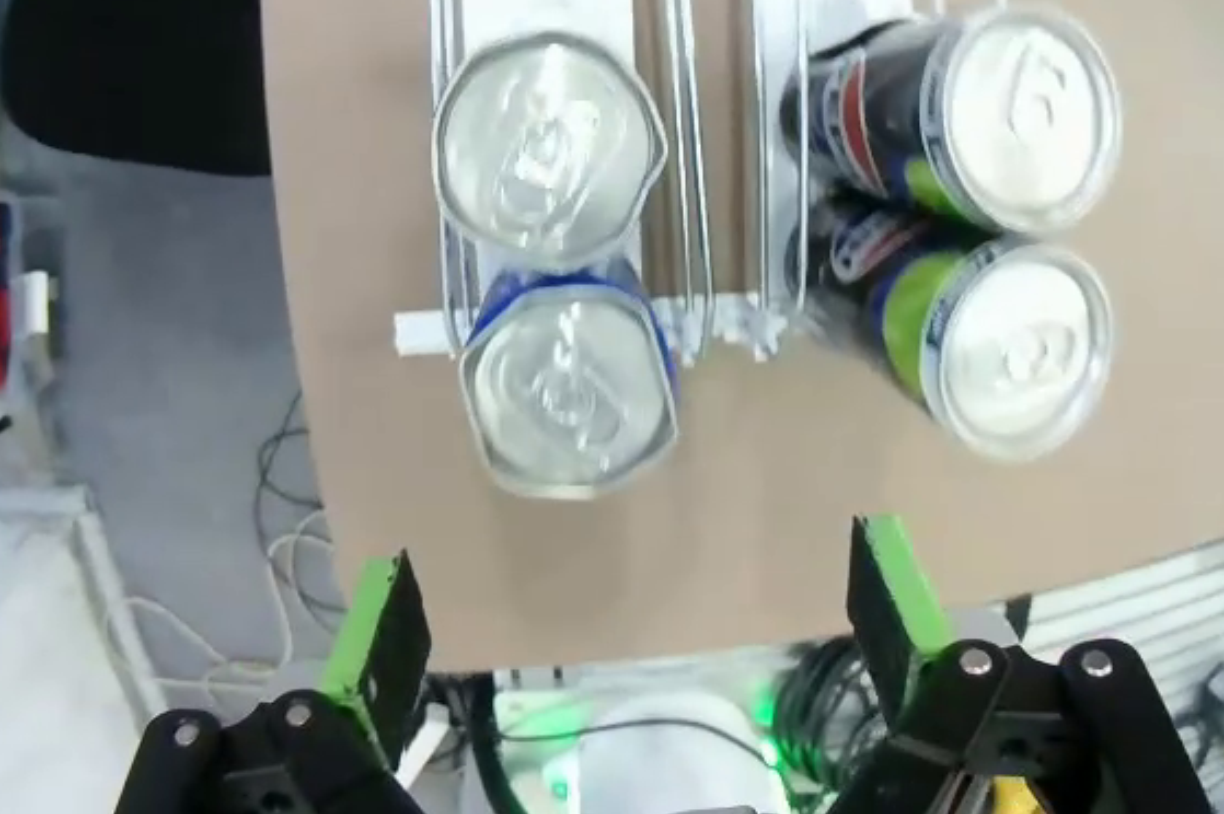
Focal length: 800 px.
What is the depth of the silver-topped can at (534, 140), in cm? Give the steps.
Physical size: about 4.9 cm
Edge pixels: (446, 90), (642, 202)
Apparent size = sqrt((642 - 446)^2 + (202 - 90)^2) = 226 px
Depth = focal length * physical size / apparent size = 800 * 4.9 / 226 = 17.3 cm
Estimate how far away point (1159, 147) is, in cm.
31.8
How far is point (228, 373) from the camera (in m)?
1.23
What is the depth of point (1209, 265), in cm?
33.4
